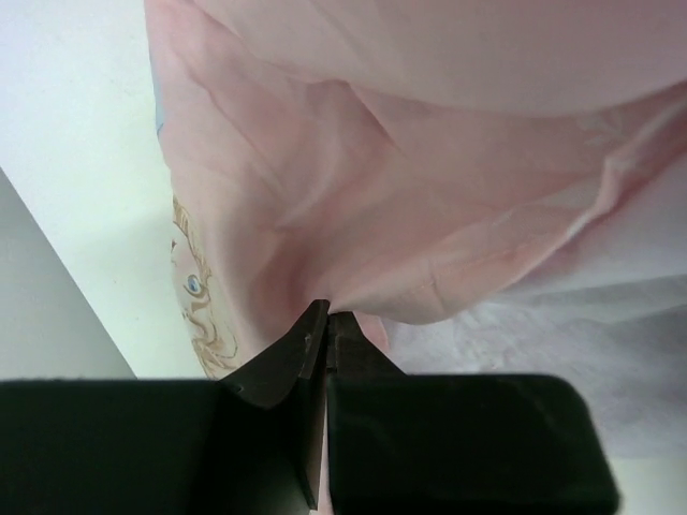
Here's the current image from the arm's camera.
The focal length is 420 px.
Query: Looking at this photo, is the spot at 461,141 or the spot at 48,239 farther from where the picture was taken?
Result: The spot at 48,239
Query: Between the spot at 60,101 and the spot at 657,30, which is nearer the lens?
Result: The spot at 657,30
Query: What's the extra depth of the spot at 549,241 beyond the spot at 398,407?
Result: 119 mm
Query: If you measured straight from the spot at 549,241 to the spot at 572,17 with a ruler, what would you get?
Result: 75 mm
